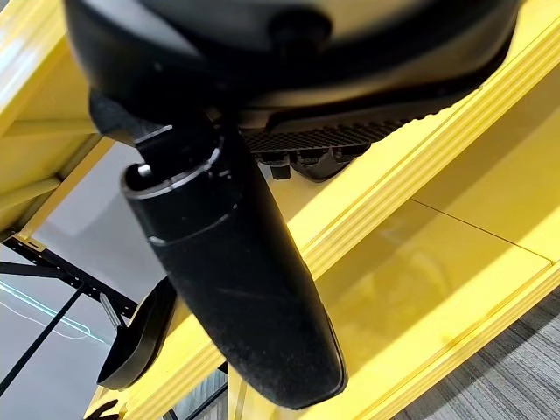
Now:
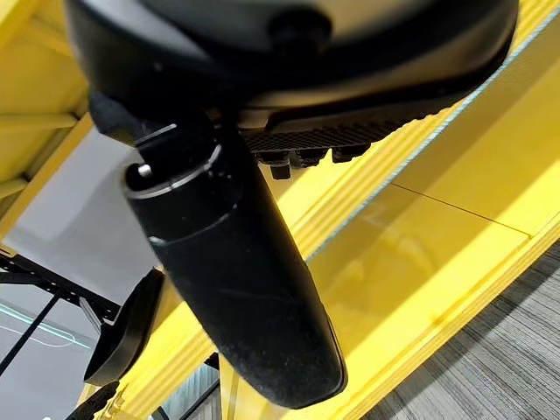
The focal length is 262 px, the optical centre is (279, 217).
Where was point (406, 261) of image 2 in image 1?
[422, 279]
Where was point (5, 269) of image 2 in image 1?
[33, 263]
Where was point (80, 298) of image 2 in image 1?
[101, 294]
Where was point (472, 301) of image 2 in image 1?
[489, 325]
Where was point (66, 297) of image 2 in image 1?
[88, 292]
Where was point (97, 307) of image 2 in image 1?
[116, 304]
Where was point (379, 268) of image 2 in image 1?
[393, 284]
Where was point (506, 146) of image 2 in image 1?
[531, 168]
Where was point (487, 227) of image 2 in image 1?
[508, 249]
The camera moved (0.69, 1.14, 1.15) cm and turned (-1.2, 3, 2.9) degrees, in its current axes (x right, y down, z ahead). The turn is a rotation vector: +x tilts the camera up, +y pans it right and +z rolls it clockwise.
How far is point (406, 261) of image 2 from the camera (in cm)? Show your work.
Match in image 1: (422, 279)
Lens distortion: small
Without the rotation = (422, 279) rotated by (1.2, -3, -2.9) degrees = (407, 265)
Parallax in y = 265 - 261 = 4 px, too small to triangulate
Estimated depth ≈ 61.9 cm
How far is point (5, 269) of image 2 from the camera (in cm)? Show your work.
Match in image 1: (33, 263)
Lens distortion: small
Without the rotation = (33, 263) rotated by (1.2, -3, -2.9) degrees = (10, 273)
Parallax in x = 10 - 5 = 5 px, too small to triangulate
Estimated depth ≈ 65.5 cm
